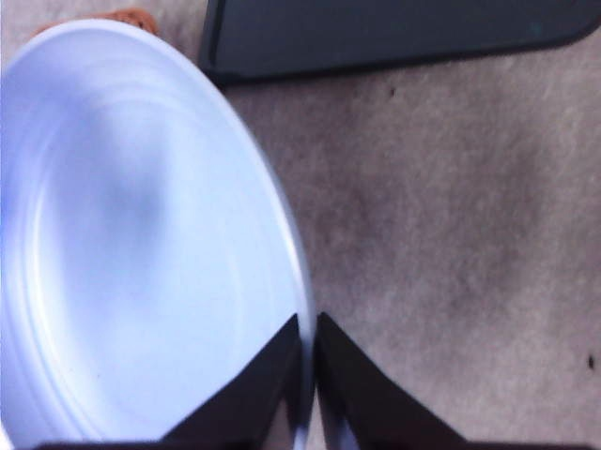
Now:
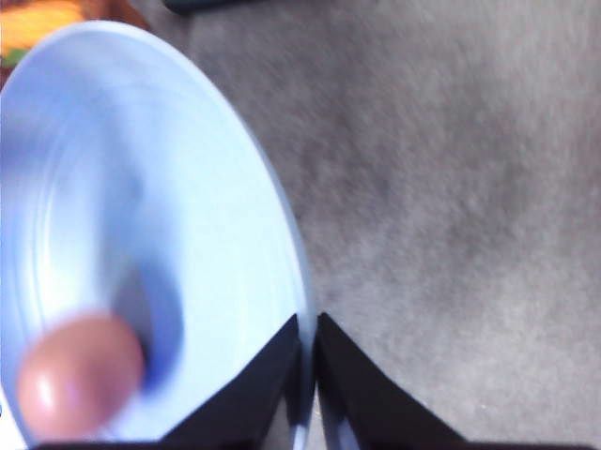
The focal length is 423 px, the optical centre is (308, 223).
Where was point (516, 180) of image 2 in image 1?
[511, 263]
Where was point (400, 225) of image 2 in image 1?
[405, 294]
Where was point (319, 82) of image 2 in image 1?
[337, 158]
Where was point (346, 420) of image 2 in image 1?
on the gripper
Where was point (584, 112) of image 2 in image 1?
[572, 209]
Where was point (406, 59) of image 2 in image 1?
[416, 147]
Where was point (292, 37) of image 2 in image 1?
[315, 117]
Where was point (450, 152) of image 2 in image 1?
[453, 232]
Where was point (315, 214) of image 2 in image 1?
[325, 276]
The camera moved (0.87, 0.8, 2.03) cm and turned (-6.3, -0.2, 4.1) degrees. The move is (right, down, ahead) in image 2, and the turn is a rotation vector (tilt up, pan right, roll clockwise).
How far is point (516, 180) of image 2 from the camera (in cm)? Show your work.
In image 1: (511, 263)
Lens distortion: small
Without the rotation = (511, 263) rotated by (6.3, 0.2, -4.1) degrees = (513, 202)
Shift in y = 202 - 180 = 22 px
Pixels from centre = 202 - 223 = -21 px
Depth = (focal length * move down - pixels from centre * move ahead) / shift = (423 * 0.8 - (-21) * 2.03) / 22 = (338.4 - (-42.63)) / 22 = 381.03 / 22 = 17.3 cm
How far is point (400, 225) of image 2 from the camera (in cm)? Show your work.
In image 1: (405, 294)
Lens distortion: small
Without the rotation = (405, 294) rotated by (6.3, 0.2, -4.1) degrees = (409, 240)
Shift in y = 240 - 225 = 15 px
Pixels from centre = 240 - 223 = 17 px
Depth = (focal length * move down - pixels from centre * move ahead) / shift = (423 * 0.8 - 17 * 2.03) / 15 = (338.4 - 34.51) / 15 = 303.89 / 15 = 20.3 cm
